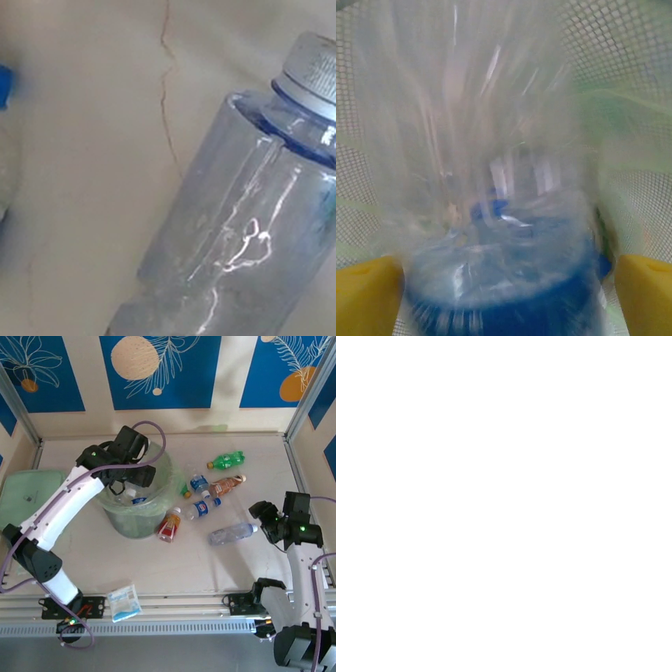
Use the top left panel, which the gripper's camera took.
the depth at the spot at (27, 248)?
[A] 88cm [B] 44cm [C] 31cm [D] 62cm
C
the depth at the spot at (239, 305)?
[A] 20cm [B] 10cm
A
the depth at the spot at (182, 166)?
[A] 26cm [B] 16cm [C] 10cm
A
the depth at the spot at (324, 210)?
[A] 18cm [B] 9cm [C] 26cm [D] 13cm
A
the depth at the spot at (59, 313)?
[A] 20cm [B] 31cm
B
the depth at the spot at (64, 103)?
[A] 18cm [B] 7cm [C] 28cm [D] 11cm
C
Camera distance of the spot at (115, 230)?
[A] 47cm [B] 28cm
B
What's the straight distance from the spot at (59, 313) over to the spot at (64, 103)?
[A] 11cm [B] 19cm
A
